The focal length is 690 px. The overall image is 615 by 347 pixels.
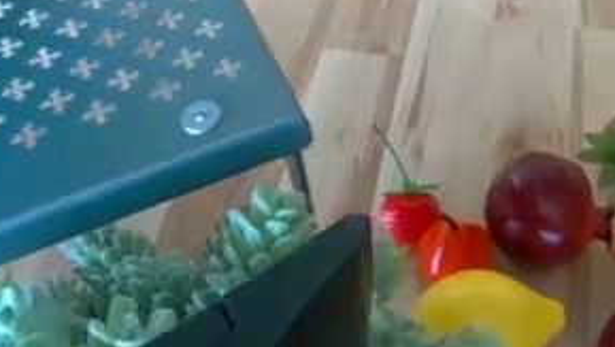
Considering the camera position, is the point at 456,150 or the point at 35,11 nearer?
the point at 35,11

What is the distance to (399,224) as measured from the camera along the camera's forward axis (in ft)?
0.97

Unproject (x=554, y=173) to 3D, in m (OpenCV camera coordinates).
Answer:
(0.101, 0.000, 0.270)

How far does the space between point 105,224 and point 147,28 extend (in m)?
0.06

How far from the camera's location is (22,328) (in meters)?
0.15

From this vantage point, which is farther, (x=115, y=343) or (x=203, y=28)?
(x=203, y=28)

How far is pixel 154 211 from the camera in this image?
0.34 meters

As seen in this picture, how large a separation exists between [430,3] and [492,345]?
10.78 inches

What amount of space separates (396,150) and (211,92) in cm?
16.8

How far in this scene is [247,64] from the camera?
0.19m

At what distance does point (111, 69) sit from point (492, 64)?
0.755 ft

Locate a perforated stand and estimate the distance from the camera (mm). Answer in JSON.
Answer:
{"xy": [43, 118], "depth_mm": 184}

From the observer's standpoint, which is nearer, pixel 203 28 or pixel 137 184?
pixel 137 184

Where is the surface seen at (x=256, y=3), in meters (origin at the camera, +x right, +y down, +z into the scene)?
(-0.028, -0.098, 0.407)

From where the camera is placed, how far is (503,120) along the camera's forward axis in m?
0.34

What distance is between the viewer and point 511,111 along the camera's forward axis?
13.54 inches

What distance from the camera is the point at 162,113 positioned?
0.18 m

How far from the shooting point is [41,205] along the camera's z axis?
0.17 m
